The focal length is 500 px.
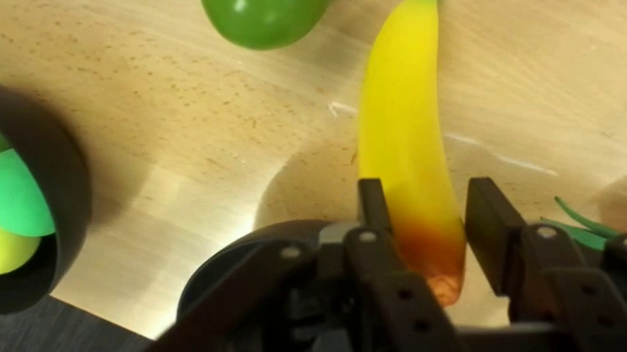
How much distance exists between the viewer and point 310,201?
331mm

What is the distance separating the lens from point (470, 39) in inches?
10.31

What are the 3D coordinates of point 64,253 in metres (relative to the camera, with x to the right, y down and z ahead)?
(-0.157, 0.050, 0.328)

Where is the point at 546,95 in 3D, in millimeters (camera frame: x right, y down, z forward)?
(125, -44, 260)

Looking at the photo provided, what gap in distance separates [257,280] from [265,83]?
21.5 cm

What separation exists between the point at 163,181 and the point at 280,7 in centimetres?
17.5

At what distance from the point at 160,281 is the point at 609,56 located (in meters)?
0.345

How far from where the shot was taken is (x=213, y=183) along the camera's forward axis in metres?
0.350

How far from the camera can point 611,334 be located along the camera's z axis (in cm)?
7.9

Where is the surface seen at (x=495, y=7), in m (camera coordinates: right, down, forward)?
(0.093, -0.087, 0.252)

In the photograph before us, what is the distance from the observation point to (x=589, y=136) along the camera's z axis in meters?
0.260

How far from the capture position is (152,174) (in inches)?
14.24

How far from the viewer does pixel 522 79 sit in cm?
26.1

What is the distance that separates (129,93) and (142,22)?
1.90 inches

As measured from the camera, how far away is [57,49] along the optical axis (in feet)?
1.123

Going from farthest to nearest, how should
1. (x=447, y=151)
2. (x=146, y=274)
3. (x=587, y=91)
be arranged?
(x=146, y=274)
(x=447, y=151)
(x=587, y=91)

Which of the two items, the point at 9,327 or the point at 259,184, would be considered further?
the point at 9,327

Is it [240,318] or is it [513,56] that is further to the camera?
[513,56]

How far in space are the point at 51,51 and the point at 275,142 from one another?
15.9cm

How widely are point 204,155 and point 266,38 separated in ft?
0.397

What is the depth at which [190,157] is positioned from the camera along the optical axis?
0.346 metres

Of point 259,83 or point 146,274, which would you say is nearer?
point 259,83

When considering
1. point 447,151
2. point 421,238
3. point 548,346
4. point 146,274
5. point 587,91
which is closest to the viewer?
point 548,346
